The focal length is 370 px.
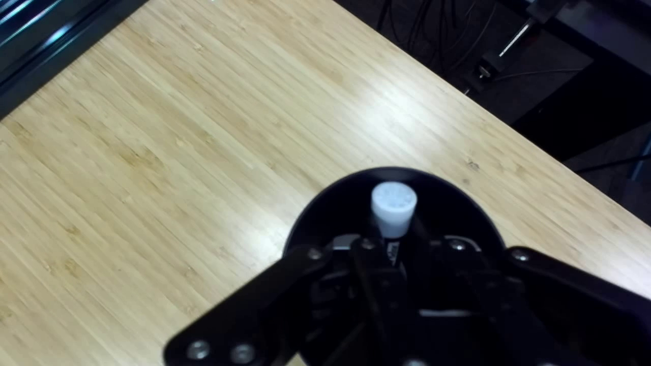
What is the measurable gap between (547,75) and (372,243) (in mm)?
1323

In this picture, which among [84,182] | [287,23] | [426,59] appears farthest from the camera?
[426,59]

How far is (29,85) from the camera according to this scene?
10.98 inches

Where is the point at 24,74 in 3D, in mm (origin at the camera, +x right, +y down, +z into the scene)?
(-220, -80, 274)

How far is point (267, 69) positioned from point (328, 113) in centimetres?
6.1

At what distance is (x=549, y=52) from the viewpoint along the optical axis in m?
1.224

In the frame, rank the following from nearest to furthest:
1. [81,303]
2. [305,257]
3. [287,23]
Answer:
[305,257], [81,303], [287,23]

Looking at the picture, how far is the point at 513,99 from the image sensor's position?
116.4cm

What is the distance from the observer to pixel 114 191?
0.872 feet

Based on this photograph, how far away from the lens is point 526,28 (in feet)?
0.975

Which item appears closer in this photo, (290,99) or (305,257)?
(305,257)

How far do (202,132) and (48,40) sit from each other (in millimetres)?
129

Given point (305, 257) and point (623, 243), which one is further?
point (623, 243)

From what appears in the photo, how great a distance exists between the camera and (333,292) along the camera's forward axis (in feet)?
0.396

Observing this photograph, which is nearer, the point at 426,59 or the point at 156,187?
the point at 156,187

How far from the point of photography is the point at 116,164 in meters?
0.271

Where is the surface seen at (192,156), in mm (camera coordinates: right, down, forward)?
(-97, -20, 273)

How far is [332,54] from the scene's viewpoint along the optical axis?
0.978 ft

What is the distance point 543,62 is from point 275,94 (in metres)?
1.236

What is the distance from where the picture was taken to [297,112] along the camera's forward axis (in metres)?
0.284

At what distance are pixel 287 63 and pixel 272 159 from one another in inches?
3.19

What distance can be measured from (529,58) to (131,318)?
1.352 m

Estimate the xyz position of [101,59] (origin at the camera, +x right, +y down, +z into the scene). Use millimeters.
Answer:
(-175, -98, 294)
